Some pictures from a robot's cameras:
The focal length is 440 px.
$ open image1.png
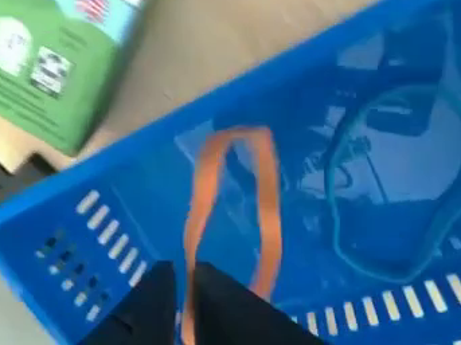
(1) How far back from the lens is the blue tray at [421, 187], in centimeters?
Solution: 15.8 cm
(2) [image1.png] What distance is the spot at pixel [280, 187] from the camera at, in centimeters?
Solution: 16.1 cm
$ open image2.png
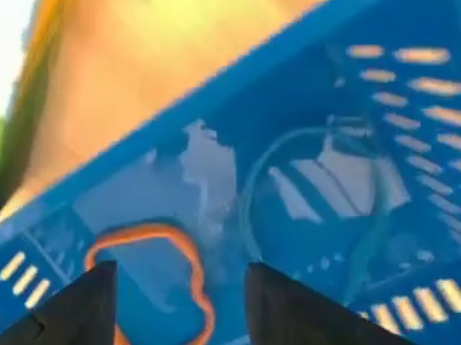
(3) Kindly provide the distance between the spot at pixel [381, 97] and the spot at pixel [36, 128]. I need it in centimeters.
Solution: 10.6 cm
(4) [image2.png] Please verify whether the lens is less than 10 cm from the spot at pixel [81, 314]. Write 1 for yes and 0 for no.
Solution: 1
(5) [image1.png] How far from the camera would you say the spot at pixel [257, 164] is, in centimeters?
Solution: 15.4 cm
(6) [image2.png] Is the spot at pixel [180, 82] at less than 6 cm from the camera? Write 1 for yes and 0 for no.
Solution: 0
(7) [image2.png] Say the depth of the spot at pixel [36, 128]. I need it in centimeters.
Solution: 14.1 cm
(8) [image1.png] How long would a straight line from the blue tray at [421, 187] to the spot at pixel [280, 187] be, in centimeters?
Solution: 4.5 cm
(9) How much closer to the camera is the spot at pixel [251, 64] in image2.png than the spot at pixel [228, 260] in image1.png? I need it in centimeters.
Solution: 9.9 cm
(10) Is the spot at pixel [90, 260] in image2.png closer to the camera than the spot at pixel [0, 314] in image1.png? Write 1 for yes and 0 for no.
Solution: 1
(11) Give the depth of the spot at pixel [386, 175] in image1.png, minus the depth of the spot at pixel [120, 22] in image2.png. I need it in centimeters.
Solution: 2.8 cm
